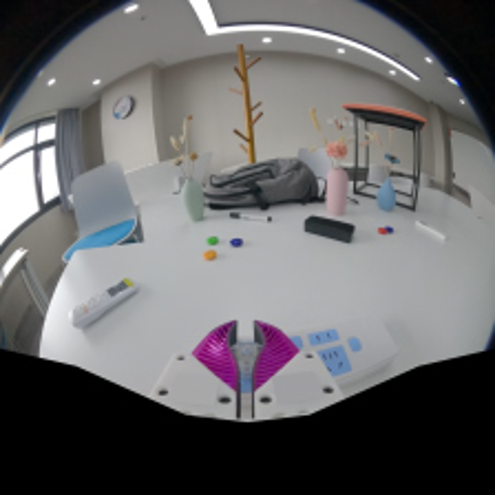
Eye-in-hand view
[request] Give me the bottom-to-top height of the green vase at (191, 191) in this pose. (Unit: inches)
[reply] 5.3 inches
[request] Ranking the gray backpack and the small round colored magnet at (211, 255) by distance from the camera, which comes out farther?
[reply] the gray backpack
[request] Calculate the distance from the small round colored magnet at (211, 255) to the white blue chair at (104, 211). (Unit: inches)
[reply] 36.9 inches
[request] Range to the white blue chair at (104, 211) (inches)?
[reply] 35.5 inches
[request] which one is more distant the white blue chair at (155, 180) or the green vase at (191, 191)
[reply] the white blue chair
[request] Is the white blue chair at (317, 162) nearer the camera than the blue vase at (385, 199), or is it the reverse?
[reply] the blue vase
